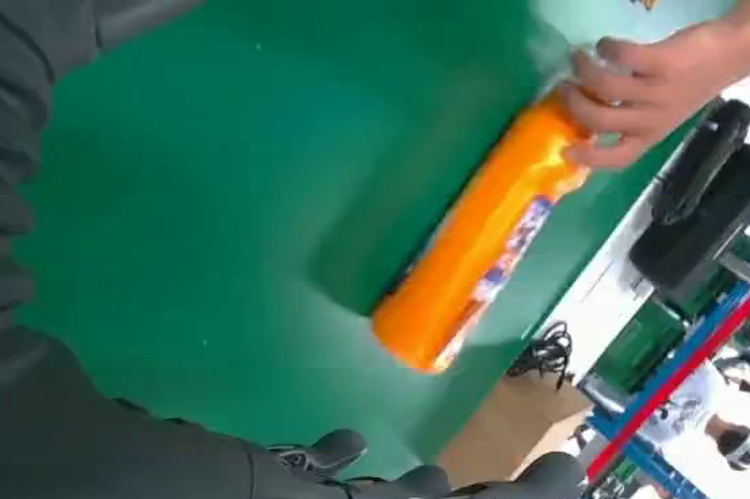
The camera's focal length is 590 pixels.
To fit around the bottle, the fingers should spread 0.069 m.
In real life, the bottle is about 0.230 m long.
In this image, the depth of the cardboard box is roughly 0.846 m.
The distance separating the cardboard box at (x=524, y=422) and the bottle at (x=424, y=321) is roughly 0.421 m.
The picture puts the bottle at a depth of 0.474 m.
